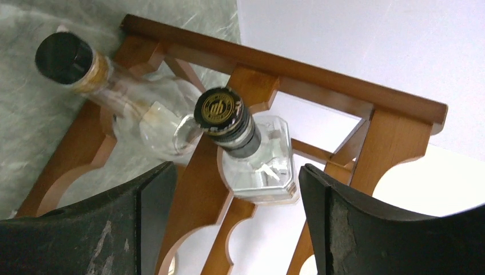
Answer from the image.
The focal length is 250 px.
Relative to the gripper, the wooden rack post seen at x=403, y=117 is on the right.
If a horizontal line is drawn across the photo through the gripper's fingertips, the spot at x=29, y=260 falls below it.
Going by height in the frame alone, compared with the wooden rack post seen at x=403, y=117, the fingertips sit lower.
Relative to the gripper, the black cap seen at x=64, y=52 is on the left.
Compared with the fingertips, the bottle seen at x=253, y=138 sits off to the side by 10 mm right.
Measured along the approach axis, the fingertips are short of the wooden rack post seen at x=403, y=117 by 36 mm.
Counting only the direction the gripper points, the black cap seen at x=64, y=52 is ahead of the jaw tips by 39 mm.
